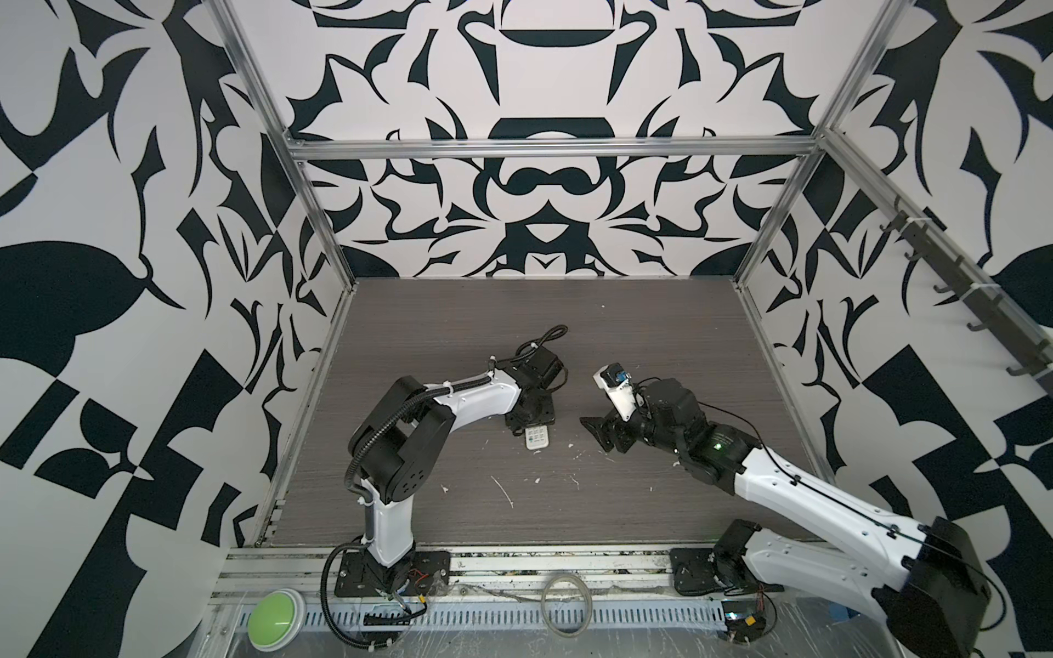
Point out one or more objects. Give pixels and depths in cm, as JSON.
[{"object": "white remote control", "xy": [537, 439], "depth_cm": 89.7}, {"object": "white slotted cable duct", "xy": [439, 618], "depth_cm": 71.3}, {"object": "green push button", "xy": [277, 618], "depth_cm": 71.5}]
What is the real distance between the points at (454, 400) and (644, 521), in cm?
51.1
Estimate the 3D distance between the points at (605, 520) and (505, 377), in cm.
37.6
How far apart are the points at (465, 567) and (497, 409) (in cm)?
34.4
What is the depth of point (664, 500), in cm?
84.0
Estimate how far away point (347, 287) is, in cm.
125.6
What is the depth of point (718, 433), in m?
0.593
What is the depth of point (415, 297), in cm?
125.5
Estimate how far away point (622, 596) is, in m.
0.731
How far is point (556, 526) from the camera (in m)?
0.811
